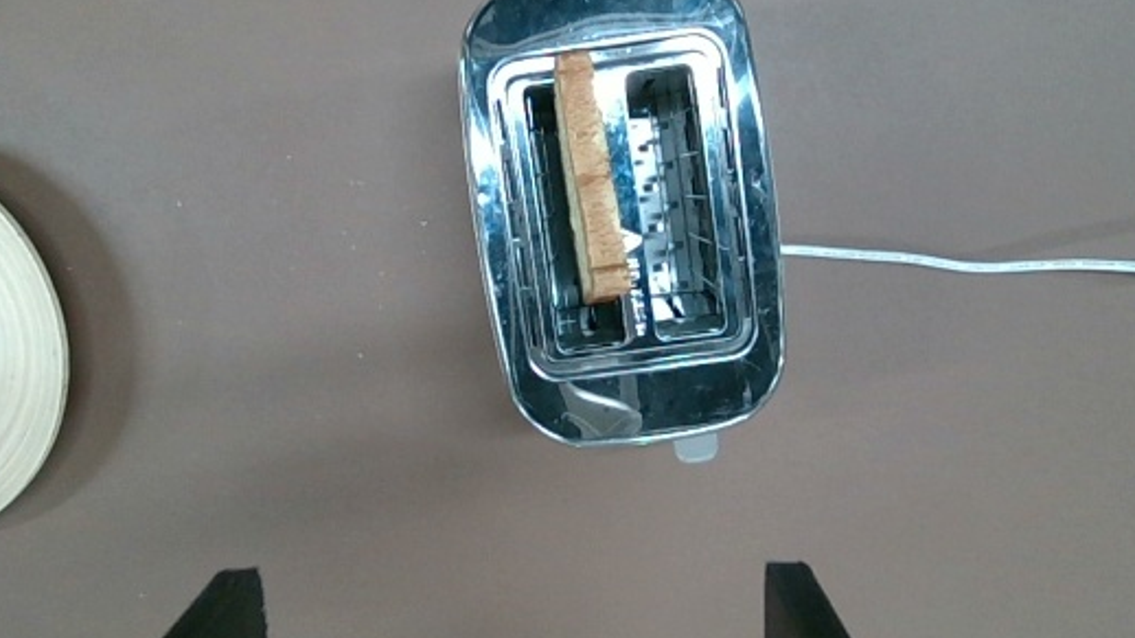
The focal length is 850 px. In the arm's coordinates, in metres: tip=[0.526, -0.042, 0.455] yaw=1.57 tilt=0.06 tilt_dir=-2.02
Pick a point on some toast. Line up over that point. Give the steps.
Toast: at (599, 178)
Where the gripper would land: (575, 332)
Gap right in the image ≈ 0.014 m
Gap up in the image ≈ 0.081 m
Image right, in the arm's axes = (cos(yaw), sin(yaw)) = (cos(1.57), sin(1.57)) = (0.001, 1.000)
Image up, in the arm's axes = (-sin(yaw), cos(yaw)) = (-1.000, 0.001)
Move = gap right × image right + gap up × image up = 0.014 × (0.001, 1.000) + 0.081 × (-1.000, 0.001) = (-0.081, 0.014) m
Goal = tip + move = (0.526, -0.042) + (-0.081, 0.014) = (0.445, -0.028) m
Length of the move = √((-0.081)² + 0.014²) = 0.082 m
Already lined up (within 0.02 m)? 0.082 ≥ 0.02, so no
